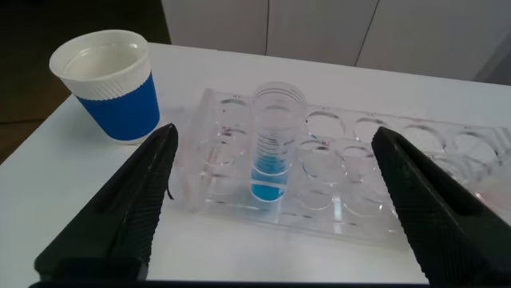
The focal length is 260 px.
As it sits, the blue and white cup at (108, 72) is 3.5 in tall.
